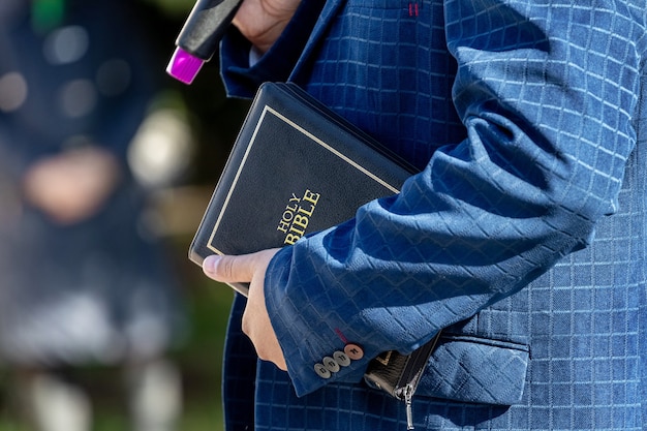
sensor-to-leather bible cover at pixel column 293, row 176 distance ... 154 centimetres
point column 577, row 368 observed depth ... 147 centimetres
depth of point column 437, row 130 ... 150 centimetres
